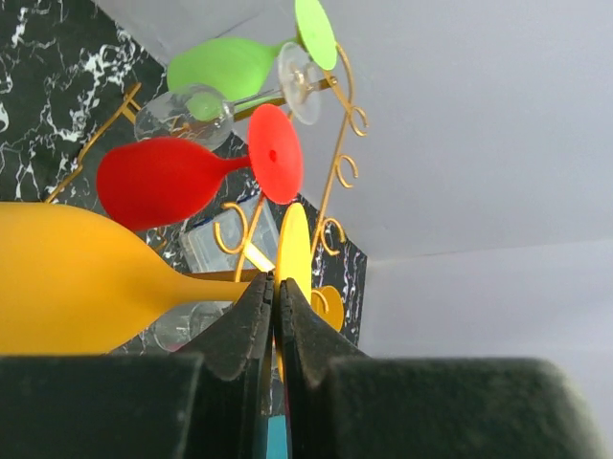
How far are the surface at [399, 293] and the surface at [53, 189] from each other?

892 mm

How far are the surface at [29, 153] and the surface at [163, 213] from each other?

256 mm

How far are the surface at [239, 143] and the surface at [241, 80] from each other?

387 mm

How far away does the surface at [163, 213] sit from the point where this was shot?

About 351 mm from the camera.

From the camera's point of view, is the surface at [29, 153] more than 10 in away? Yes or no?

Yes

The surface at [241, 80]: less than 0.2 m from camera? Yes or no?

No

